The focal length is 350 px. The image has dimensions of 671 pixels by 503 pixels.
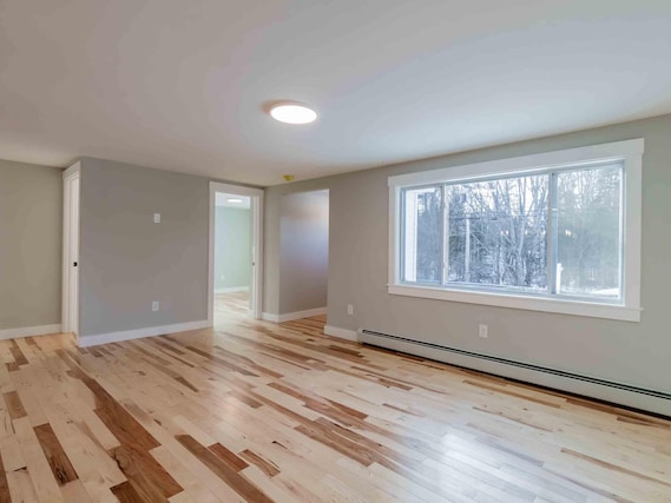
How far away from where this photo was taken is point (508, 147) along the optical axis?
329 cm

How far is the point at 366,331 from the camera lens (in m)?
4.34

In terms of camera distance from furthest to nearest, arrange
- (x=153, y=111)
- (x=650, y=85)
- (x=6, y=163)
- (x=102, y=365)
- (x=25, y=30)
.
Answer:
(x=6, y=163) → (x=102, y=365) → (x=153, y=111) → (x=650, y=85) → (x=25, y=30)

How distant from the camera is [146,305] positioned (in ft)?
15.3

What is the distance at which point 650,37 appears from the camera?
163 cm

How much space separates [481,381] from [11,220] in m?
5.80

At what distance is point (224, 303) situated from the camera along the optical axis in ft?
24.3

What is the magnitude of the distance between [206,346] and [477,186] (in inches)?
141

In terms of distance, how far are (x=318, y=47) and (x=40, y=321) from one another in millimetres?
5191

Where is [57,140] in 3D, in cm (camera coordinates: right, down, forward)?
(-274, -109, 346)

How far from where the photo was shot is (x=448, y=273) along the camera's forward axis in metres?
3.84

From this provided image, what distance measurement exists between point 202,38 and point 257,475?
224 cm

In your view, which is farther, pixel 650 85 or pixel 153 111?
pixel 153 111

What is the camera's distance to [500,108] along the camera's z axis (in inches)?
98.0

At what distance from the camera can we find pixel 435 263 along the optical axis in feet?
13.0

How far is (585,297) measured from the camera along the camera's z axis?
2942 mm

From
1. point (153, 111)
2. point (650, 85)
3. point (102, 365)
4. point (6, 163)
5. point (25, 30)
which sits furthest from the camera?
point (6, 163)

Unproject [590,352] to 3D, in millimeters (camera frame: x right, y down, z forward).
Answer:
(2106, 839, 2851)

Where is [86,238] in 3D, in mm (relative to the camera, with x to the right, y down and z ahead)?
(-2941, -152, 4158)

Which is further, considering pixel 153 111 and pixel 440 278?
pixel 440 278

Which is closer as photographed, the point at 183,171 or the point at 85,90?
the point at 85,90

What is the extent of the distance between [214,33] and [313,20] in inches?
19.4

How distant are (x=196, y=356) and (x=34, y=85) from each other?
2.74 m
